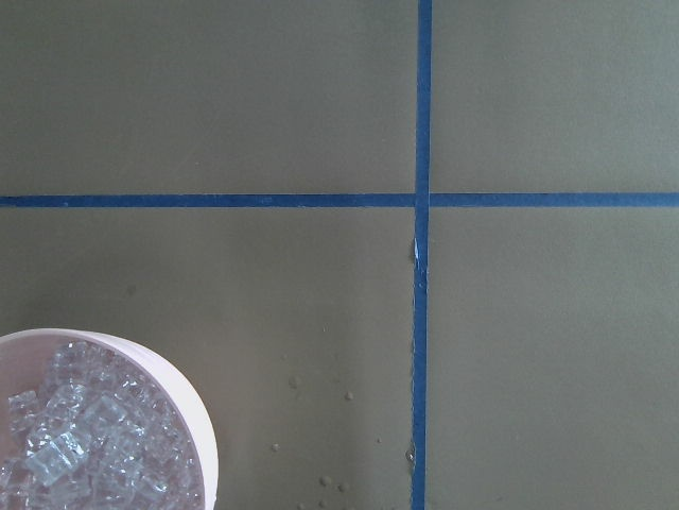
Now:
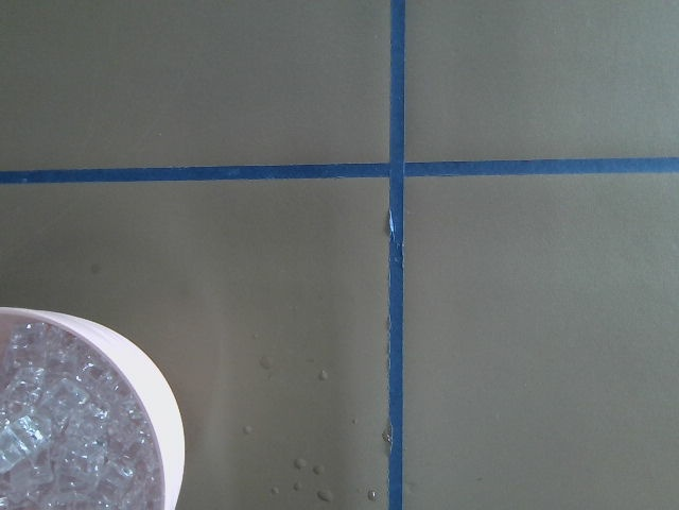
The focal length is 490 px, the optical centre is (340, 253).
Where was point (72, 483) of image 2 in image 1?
[109, 497]
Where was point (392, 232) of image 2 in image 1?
[416, 259]
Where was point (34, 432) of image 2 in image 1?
[75, 447]
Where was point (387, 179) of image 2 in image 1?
[413, 208]
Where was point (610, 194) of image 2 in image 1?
[626, 227]
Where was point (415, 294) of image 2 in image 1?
[438, 319]
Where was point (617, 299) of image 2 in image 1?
[633, 326]
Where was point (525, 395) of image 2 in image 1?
[544, 418]
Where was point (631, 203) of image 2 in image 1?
[646, 235]
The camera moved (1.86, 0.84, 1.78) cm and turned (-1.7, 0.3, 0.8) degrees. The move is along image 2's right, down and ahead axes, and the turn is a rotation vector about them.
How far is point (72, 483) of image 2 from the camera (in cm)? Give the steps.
Same point in image 1: (109, 497)
Lens distortion: small
Without the rotation = (109, 497) rotated by (1.7, -0.3, -0.8) degrees = (112, 483)
Disparity in x = 112 − 72 = 40 px
Pixels from centre = 112 − 340 = -228 px
Depth = (focal length × move right − pixels from centre × move ahead) / disparity = (490 × 1.86 − (-228) × 1.78) / 40 = (911.4 − (-405.84)) / 40 = 1317.24 / 40 = 32.9 cm
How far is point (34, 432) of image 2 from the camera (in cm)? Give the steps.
Same point in image 1: (75, 447)
Lens distortion: small
Without the rotation = (75, 447) rotated by (1.7, -0.3, -0.8) degrees = (77, 435)
Disparity in x = 77 − 34 = 43 px
Pixels from centre = 77 − 340 = -263 px
Depth = (focal length × move right − pixels from centre × move ahead) / disparity = (490 × 1.86 − (-263) × 1.78) / 43 = (911.4 − (-468.14)) / 43 = 1379.54 / 43 = 32.1 cm
